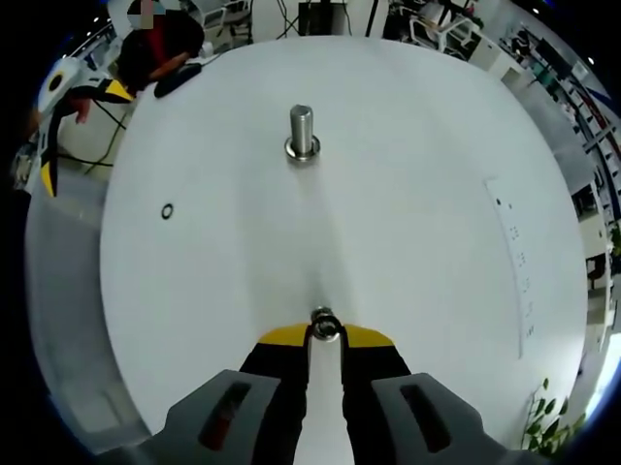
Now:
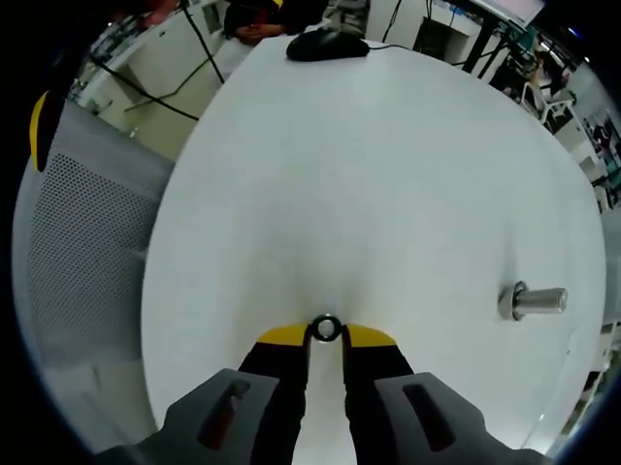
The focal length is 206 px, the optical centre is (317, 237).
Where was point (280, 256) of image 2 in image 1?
[150, 189]
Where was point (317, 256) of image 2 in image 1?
[164, 181]
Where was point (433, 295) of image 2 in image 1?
[221, 172]
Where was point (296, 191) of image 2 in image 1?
[156, 161]
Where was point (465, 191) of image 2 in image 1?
[246, 113]
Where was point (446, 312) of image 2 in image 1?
[234, 177]
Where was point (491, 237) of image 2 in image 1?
[271, 126]
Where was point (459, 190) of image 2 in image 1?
[241, 115]
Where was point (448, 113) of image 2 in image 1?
[248, 77]
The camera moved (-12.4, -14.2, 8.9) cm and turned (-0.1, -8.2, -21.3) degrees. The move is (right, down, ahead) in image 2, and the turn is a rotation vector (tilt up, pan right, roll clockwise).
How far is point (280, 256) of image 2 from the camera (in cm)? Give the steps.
In image 1: (150, 189)
Lens distortion: too large to triangulate
Depth by eye ≈ 13.2 cm
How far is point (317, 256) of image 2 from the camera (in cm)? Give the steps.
In image 1: (164, 181)
Lens distortion: too large to triangulate
Depth by eye ≈ 13.2 cm
